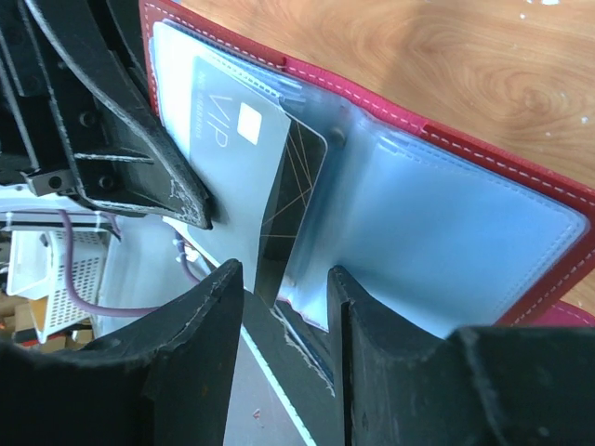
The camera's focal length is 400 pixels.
(1) is the camera less than 30 centimetres away from pixel [575, 300]
Reply YES or NO.
Solution: YES.
(2) Which is closer to the camera if you compare pixel [310, 159] and pixel [286, 268]? Answer in a sentence.
Solution: Pixel [310, 159] is closest.
(3) Please determine how far apart pixel [575, 300] and pixel [423, 318] are. Answer in cm. Tell me briefly.
Solution: Roughly 11.3 centimetres in a straight line.
(4) For pixel [168, 399] and pixel [423, 318], which is farther from the camera? Tell me briefly.
Solution: Probably pixel [423, 318].
(5) Which is the more distant of pixel [198, 120] and pixel [314, 150]? Answer in a sentence.
Solution: The farther one is pixel [198, 120].
(6) From pixel [286, 268], how far is pixel [310, 159]? Answer in cm. Tell me briefly.
Solution: 4.8 centimetres or so.
(7) Measure pixel [198, 120] to pixel [168, 399], straight line. Answer in cm. Tell me briefly.
Solution: roughly 9.6 centimetres
